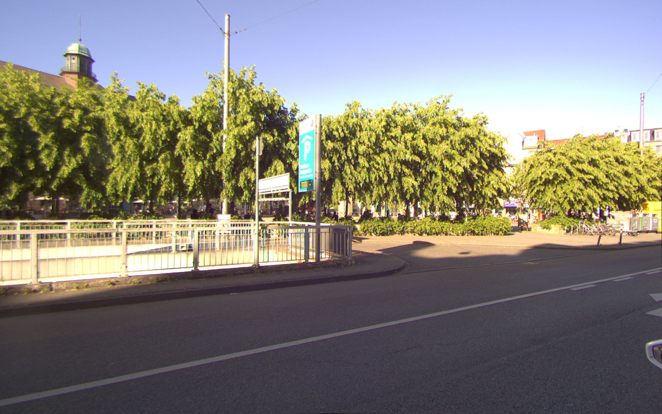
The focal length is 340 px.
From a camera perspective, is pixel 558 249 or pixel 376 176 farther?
pixel 376 176

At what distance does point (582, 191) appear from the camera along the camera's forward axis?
75.5ft

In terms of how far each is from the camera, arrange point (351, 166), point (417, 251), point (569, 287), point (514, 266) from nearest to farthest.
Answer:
point (569, 287)
point (514, 266)
point (417, 251)
point (351, 166)

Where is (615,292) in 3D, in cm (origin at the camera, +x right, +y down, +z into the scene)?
(535, 150, 643)

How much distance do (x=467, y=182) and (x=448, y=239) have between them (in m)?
6.92

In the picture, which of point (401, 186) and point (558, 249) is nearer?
point (558, 249)

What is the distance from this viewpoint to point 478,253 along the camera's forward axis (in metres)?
12.9

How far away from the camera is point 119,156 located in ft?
52.0

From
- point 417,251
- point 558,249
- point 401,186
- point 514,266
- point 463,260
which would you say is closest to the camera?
point 514,266

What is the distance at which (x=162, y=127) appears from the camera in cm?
1589

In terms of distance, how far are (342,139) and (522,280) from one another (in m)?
12.9

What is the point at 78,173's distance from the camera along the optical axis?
15194 mm

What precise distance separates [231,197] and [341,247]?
9.32 meters

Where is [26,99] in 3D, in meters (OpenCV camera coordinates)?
(-13.27, -4.58, 14.68)

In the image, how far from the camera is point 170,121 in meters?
16.2

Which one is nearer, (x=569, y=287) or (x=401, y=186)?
(x=569, y=287)

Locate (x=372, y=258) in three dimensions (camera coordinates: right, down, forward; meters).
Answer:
(1.18, 1.43, 10.28)

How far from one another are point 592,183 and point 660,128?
72842 mm

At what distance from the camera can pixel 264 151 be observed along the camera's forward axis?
1717 cm

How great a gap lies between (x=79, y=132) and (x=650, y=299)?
20594 millimetres

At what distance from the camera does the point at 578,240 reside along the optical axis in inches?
700

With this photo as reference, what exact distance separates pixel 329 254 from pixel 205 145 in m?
10.1

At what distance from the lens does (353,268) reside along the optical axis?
8.74 metres
